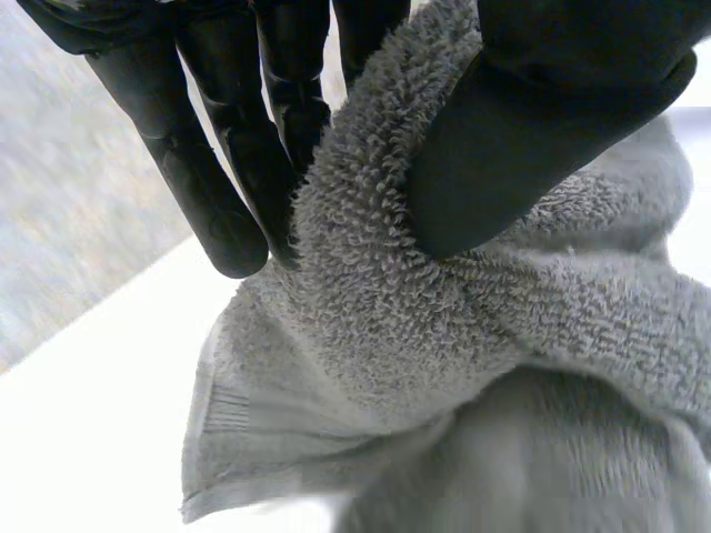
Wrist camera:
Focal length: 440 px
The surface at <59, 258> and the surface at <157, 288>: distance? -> about 15.0 cm
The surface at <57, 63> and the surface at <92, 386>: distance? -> about 42.2 cm
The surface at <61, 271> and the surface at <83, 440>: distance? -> about 31.5 cm
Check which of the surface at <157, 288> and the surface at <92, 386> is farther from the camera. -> the surface at <157, 288>
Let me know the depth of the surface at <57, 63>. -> about 56.8 cm
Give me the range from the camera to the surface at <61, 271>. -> about 64.5 cm
